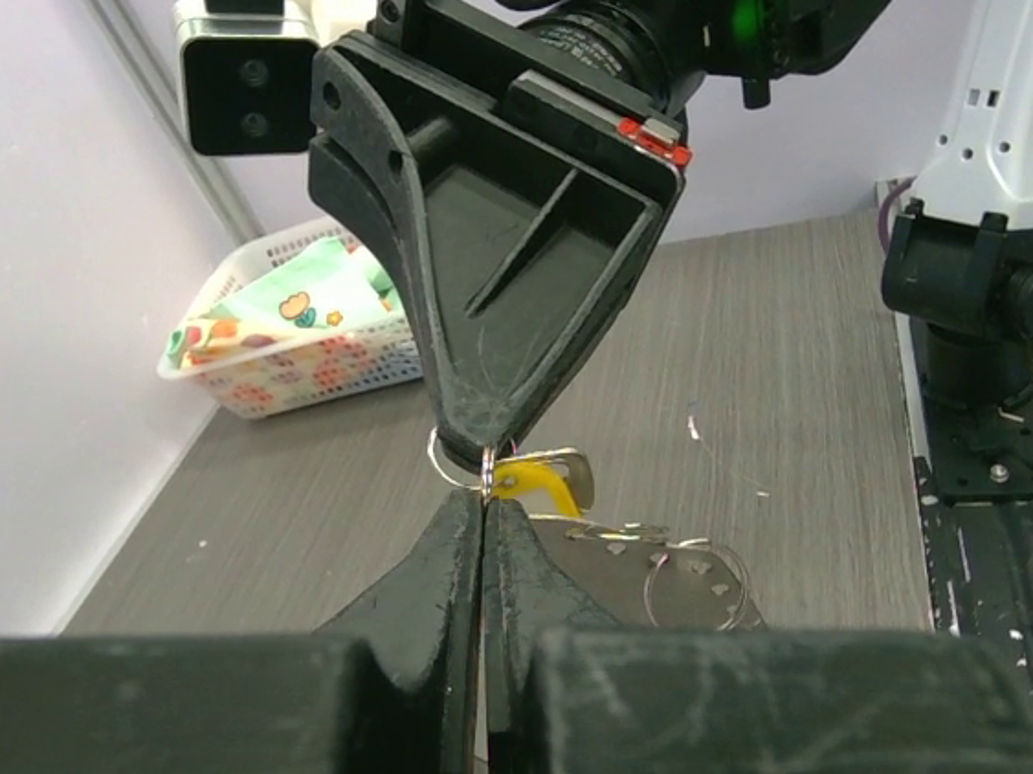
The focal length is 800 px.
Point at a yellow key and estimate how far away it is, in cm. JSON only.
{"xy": [523, 475], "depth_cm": 16.6}
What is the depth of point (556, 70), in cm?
20.2
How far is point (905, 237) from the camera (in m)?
0.472
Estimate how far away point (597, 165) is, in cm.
19.9
